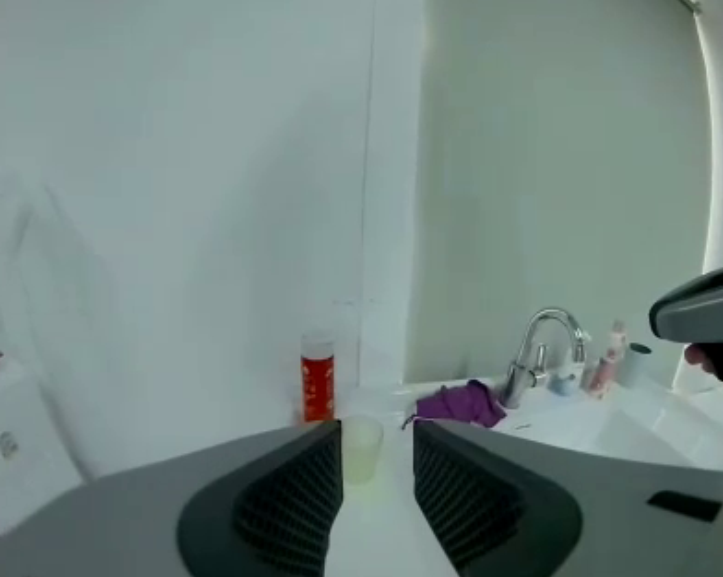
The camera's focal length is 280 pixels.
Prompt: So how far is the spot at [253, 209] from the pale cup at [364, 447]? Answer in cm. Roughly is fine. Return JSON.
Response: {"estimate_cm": 45}

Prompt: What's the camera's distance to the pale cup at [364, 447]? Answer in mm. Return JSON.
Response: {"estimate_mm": 389}

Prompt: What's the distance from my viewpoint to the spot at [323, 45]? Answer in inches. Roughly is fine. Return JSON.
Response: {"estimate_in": 17}

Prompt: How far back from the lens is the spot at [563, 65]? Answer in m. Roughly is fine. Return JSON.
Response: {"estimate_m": 0.57}

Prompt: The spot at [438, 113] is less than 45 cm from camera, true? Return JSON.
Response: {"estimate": false}

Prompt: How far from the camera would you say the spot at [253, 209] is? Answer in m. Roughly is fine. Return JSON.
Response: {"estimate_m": 0.50}

